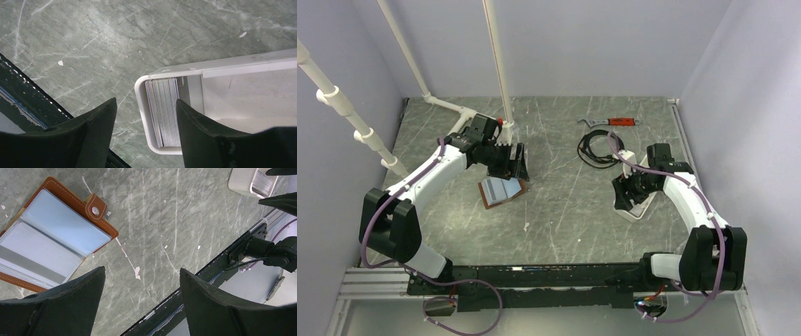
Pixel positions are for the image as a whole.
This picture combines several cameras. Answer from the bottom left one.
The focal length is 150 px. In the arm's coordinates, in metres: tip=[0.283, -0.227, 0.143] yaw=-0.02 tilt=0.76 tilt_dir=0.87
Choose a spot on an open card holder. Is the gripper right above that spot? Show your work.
Open card holder: pixel (52, 245)
Spot straight below the gripper: (105, 241)
Error right in the picture ≈ -0.075 m
Error up in the picture ≈ 0.007 m, after correcting for the viewing angle (in raw pixels, the point is below the landing spot)
Picture right, in the arm's axes = (cos(yaw), sin(yaw)) = (cos(-0.02), sin(-0.02)) = (1.000, -0.020)
Picture up, in the arm's axes = (-sin(yaw), cos(yaw)) = (0.020, 1.000)
Move = error right × picture right + error up × picture up = -0.075 × (1.000, -0.020) + 0.007 × (0.020, 1.000) = (-0.075, 0.009) m
New position = tip + move = (0.283, -0.227) + (-0.075, 0.009) = (0.208, -0.218) m
Length of the move = √((-0.075)² + 0.009²) = 0.076 m
Lined up (within 0.02 m)? 0.076 ≥ 0.02, so no
